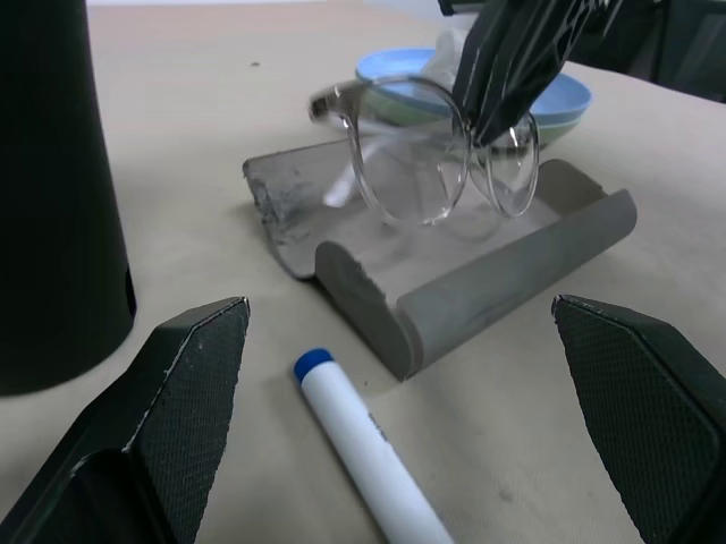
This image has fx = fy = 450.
Which object lies further away from the lens, the spot at pixel 613,337 or the spot at pixel 497,436? the spot at pixel 497,436
Which object lies further away from the lens, the spot at pixel 293,523 or the spot at pixel 339,326? the spot at pixel 339,326
Which object lies further away from the lens, the spot at pixel 18,135 or the spot at pixel 153,428? the spot at pixel 18,135
What's the depth of the spot at pixel 632,367 in this frame? Answer in centimeters. 7.2 cm
